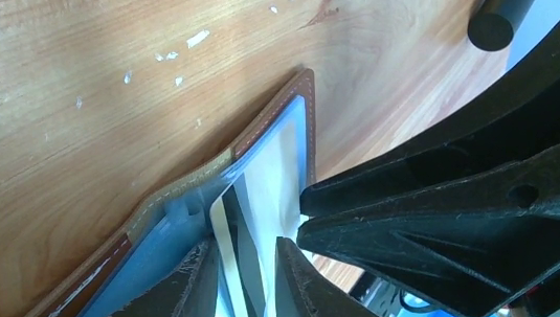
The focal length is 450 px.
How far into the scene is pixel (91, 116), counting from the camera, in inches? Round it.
4 inches

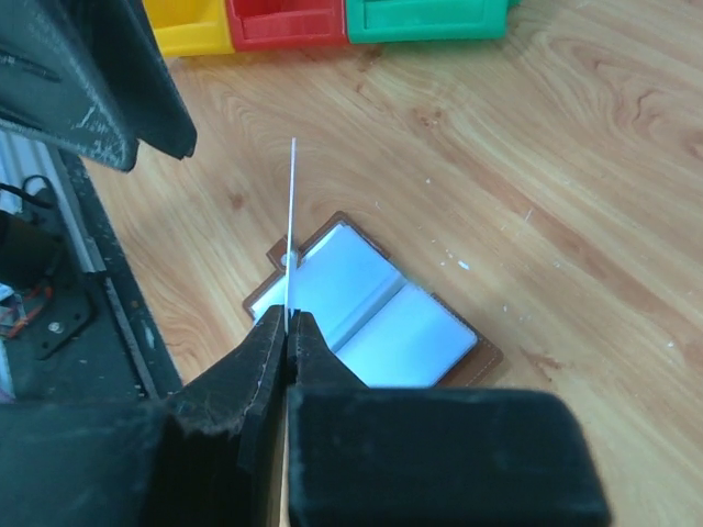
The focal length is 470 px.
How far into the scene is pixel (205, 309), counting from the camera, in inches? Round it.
14 inches

